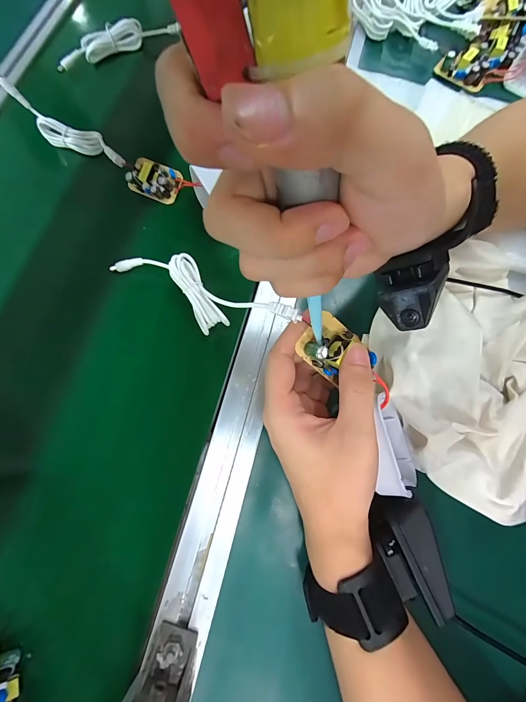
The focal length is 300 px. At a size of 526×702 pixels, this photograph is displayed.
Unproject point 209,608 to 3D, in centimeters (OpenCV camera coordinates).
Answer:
(-4.0, 18.8, 22.7)

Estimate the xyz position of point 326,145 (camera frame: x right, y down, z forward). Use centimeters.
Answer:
(1.6, -5.2, 7.6)

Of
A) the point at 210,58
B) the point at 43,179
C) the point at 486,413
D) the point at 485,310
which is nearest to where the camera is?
the point at 210,58

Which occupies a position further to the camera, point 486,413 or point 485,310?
point 485,310

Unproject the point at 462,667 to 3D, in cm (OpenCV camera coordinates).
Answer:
(13.0, 20.6, 20.7)

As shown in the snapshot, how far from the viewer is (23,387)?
363 mm

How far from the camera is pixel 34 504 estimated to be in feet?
0.995

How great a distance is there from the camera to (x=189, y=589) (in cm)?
23.6

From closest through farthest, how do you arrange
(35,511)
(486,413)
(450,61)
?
(486,413) → (35,511) → (450,61)

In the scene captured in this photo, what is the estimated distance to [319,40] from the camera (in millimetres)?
72

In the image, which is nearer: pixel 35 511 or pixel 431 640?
pixel 431 640

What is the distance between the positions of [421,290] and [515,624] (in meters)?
0.249

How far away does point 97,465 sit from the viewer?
1.142ft

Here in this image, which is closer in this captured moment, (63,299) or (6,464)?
(6,464)

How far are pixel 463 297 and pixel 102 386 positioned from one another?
0.421m

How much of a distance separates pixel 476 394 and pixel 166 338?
36.4cm

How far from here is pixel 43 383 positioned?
0.375 meters

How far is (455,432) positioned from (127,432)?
350 millimetres

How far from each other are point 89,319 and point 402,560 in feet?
1.391

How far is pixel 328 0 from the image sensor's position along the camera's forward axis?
67 millimetres

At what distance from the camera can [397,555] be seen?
20.0 centimetres

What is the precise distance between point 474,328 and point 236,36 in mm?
250

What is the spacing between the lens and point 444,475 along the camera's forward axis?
20.7 centimetres
